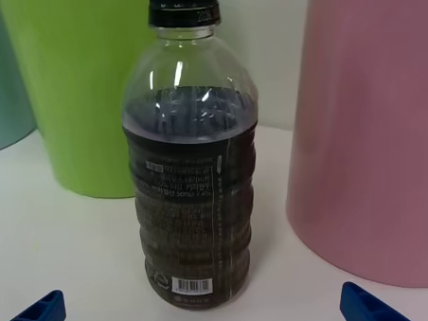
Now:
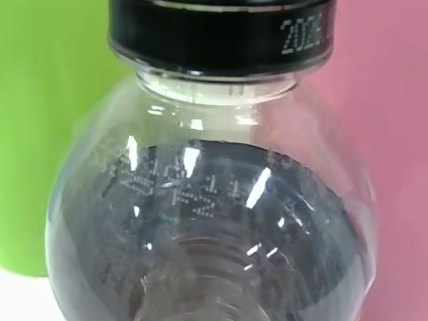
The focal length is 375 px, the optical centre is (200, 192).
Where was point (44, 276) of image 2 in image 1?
[116, 197]
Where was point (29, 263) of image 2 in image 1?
[104, 184]
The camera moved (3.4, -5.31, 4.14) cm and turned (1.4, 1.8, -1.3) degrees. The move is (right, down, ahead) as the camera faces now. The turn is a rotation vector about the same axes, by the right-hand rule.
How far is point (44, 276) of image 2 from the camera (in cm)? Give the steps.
Match in image 1: (116, 197)
Lens distortion: small
With the camera's turn undone = (116, 197) rotated by (-1.4, -1.8, 1.3) degrees = (103, 204)
Parallax in y = 204 - 276 = -72 px
Pixels from centre = 204 - 192 = 12 px
Depth = (focal length * move down - pixels from centre * move ahead) / parallax = (375 * (-5.31) - 12 * 4.14) / (-72) = (-1991.25 - 49.68) / (-72) = -2040.93 / (-72) = 28.3 cm
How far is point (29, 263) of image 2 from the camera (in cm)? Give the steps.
Match in image 1: (104, 184)
Lens distortion: small
With the camera's turn undone = (104, 184) rotated by (-1.4, -1.8, 1.3) degrees = (91, 191)
Parallax in y = 191 - 263 = -72 px
Pixels from centre = 191 - 192 = -1 px
Depth = (focal length * move down - pixels from centre * move ahead) / parallax = (375 * (-5.31) - (-1) * 4.14) / (-72) = (-1991.25 - (-4.14)) / (-72) = -1987.11 / (-72) = 27.6 cm
